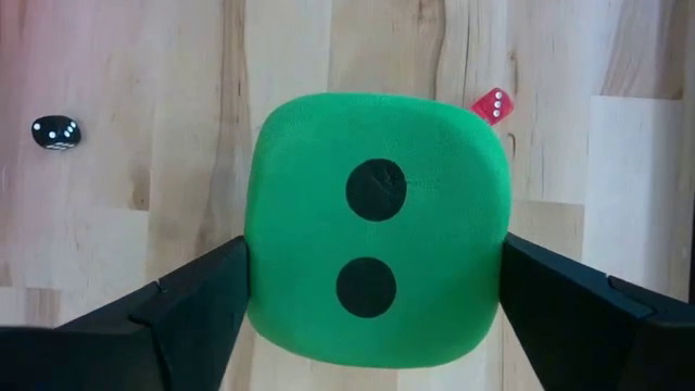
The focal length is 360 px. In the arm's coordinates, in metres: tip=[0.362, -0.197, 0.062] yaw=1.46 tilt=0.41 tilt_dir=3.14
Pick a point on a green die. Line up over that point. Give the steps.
Green die: at (380, 197)
Spot straight below the gripper: (379, 253)
Gap right in the picture ≈ 0.000 m
Gap up in the picture ≈ 0.017 m
Picture right, in the arm's axes = (cos(yaw), sin(yaw)) = (cos(1.46), sin(1.46)) = (0.111, 0.994)
Picture up, in the arm's axes = (-sin(yaw), cos(yaw)) = (-0.994, 0.111)
Move = gap right · picture right + gap up · picture up = 0.000 · (0.111, 0.994) + 0.017 · (-0.994, 0.111) = (-0.017, 0.002) m
New position = tip + move = (0.362, -0.197) + (-0.017, 0.002) = (0.345, -0.195) m
Length of the move = √((-0.017)² + 0.002²) = 0.017 m
Lined up before the move (within 0.02 m)? 0.017 < 0.02, so yes
